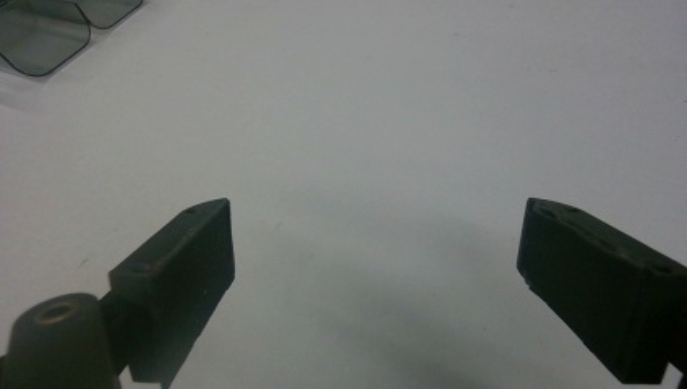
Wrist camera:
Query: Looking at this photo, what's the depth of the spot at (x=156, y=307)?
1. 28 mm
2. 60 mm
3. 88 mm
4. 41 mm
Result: 2
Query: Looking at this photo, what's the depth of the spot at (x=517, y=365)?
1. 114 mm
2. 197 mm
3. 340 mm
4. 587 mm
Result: 1
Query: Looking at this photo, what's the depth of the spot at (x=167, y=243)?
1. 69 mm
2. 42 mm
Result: 1
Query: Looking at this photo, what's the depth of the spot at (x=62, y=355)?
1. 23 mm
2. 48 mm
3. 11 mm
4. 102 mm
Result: 2
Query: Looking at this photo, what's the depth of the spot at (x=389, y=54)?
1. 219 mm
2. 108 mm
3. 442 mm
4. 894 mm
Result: 1
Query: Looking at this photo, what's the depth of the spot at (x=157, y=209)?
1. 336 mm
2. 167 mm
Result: 2
